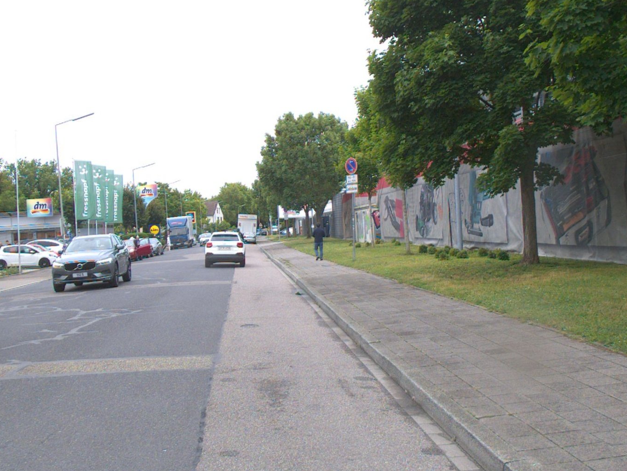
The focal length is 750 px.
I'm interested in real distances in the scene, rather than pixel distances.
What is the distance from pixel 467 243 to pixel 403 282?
12.7m

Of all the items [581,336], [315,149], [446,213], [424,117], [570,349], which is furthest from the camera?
[315,149]

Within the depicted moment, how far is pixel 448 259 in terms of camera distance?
23209mm

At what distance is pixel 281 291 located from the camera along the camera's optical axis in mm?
19474

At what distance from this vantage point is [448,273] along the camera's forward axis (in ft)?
61.1

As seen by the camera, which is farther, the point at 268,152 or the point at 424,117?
the point at 268,152

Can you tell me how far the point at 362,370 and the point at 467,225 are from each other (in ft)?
72.6

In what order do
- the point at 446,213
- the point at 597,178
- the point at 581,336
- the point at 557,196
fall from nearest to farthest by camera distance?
the point at 581,336 < the point at 597,178 < the point at 557,196 < the point at 446,213

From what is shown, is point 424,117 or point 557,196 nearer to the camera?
point 424,117

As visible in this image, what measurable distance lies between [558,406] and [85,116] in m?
43.8

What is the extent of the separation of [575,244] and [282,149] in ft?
139

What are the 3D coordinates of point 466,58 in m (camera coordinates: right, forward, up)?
(3.23, 15.83, 3.55)

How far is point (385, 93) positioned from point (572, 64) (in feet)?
30.9

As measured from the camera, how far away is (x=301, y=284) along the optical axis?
21.2 meters

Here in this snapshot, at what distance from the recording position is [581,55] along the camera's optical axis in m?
9.12

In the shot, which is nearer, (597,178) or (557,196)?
(597,178)

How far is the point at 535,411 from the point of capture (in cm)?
565

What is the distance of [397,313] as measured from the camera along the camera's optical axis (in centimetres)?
1199

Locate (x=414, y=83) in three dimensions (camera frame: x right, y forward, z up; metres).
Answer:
(2.21, 16.28, 3.15)

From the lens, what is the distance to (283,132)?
2447 inches

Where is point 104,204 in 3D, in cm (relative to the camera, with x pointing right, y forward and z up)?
(-1581, 5651, 223)

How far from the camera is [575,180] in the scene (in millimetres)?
20117

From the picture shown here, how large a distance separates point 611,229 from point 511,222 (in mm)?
6749
